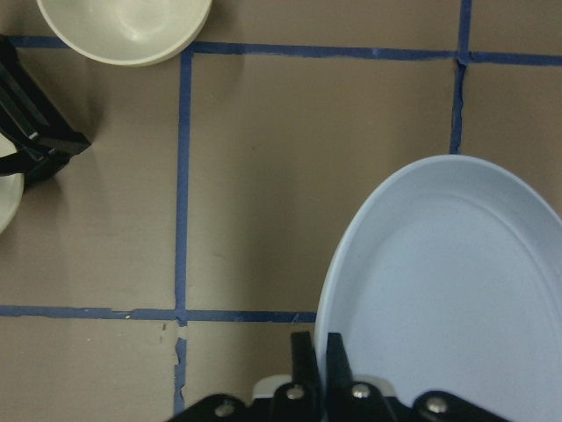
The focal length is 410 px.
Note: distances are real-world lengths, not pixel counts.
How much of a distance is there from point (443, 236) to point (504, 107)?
237 mm

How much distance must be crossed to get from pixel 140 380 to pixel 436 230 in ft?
1.019

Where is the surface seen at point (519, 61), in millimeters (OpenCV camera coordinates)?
(214, -137, 367)

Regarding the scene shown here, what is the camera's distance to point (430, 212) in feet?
0.639

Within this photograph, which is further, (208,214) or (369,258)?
(208,214)

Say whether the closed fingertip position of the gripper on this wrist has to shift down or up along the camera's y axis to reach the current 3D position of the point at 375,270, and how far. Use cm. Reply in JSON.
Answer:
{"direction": "up", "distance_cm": 3.1}

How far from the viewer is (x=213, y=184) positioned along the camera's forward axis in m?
0.367

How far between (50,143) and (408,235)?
27.0cm

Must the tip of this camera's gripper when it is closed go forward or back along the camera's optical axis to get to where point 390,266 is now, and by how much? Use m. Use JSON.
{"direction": "forward", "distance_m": 0.028}

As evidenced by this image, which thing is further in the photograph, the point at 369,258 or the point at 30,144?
the point at 30,144

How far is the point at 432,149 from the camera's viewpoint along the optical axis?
0.370m

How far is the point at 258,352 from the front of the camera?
1.241ft

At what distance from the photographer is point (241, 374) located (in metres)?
0.379

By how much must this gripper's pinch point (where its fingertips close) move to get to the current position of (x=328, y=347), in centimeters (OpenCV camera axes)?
(0.4, -1.0, -1.7)

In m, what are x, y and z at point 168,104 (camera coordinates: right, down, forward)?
(-0.102, -0.096, 0.362)

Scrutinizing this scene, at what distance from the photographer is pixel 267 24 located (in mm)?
359

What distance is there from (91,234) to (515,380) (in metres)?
0.338

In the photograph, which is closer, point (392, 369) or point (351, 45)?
point (392, 369)

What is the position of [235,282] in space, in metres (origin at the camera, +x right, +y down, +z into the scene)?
(-0.044, 0.064, 0.374)

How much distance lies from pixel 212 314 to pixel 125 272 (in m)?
0.088

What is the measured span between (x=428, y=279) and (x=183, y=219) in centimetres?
23.8

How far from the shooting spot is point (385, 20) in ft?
1.187

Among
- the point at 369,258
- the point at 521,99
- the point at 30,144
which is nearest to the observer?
the point at 369,258

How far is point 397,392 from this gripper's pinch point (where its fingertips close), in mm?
58

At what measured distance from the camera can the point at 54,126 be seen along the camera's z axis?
32.0 cm

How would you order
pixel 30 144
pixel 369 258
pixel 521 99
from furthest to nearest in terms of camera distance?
pixel 521 99 → pixel 30 144 → pixel 369 258

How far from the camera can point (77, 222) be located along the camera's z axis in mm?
366
